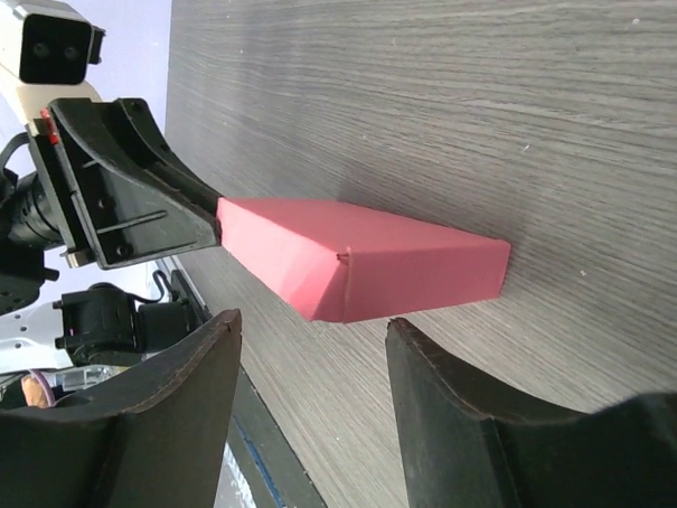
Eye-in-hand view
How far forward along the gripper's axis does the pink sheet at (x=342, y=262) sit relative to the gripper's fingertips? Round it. roughly 1 centimetre
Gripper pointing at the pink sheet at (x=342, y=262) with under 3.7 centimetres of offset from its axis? yes
